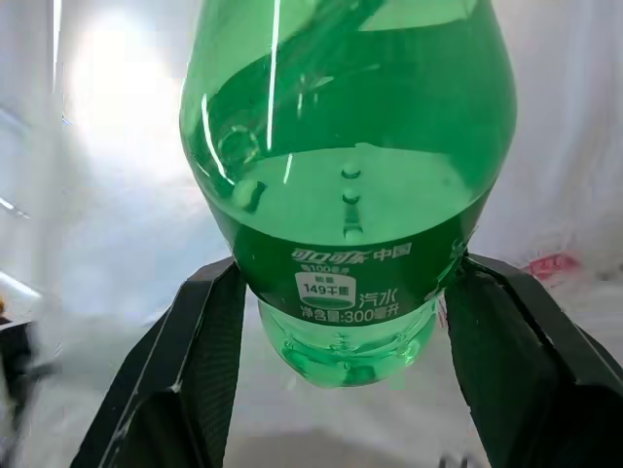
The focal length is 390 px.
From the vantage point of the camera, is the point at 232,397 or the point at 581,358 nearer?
the point at 581,358

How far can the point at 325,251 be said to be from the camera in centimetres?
6.5

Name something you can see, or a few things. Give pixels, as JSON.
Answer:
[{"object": "bottle", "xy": [349, 196]}]

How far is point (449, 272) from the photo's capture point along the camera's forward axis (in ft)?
0.260

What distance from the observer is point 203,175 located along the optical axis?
7.5 cm

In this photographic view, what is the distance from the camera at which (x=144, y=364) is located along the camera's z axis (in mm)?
62

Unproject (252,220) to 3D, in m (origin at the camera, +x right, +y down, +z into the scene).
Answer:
(-0.010, -0.002, 0.069)

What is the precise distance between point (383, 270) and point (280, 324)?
3.6 centimetres

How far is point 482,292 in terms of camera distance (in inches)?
2.98

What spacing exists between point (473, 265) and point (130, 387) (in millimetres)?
69

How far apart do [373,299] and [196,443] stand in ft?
0.129

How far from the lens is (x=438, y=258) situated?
7.1 centimetres

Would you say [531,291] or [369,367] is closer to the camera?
[531,291]

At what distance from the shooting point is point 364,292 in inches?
2.80

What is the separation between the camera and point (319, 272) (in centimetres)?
6.8

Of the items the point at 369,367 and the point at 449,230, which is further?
the point at 369,367

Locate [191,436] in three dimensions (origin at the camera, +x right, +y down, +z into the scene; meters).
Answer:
(-0.019, 0.033, 0.062)
